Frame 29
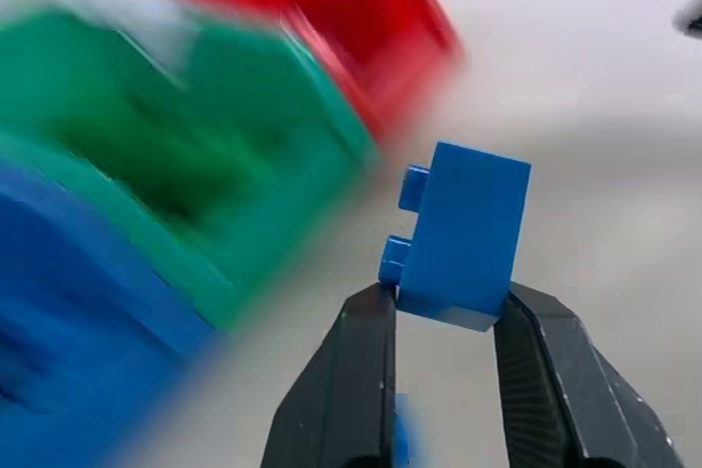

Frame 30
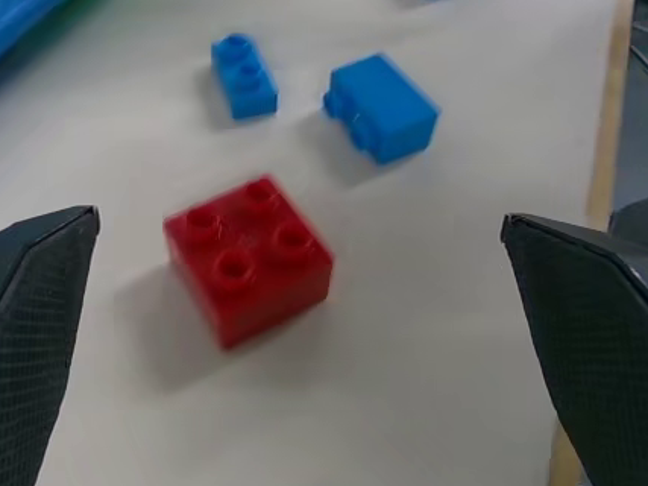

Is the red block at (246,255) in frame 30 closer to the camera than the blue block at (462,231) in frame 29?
no
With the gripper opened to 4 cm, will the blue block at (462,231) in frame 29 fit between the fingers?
yes
